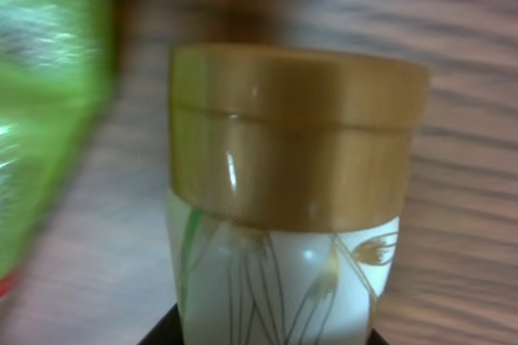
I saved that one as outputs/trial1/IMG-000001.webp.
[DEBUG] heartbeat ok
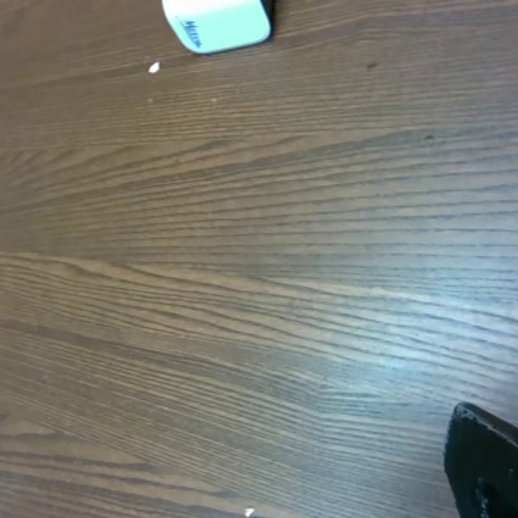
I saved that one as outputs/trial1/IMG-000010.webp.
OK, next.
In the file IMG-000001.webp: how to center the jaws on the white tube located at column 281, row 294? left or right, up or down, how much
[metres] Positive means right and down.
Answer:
+0.004, -0.023
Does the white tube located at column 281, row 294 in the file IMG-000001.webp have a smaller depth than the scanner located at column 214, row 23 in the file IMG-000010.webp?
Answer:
yep
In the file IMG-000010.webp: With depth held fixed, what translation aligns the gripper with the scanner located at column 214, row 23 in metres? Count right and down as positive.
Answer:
-0.005, -0.088
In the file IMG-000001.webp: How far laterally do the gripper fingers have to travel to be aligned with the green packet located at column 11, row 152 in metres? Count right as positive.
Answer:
-0.075
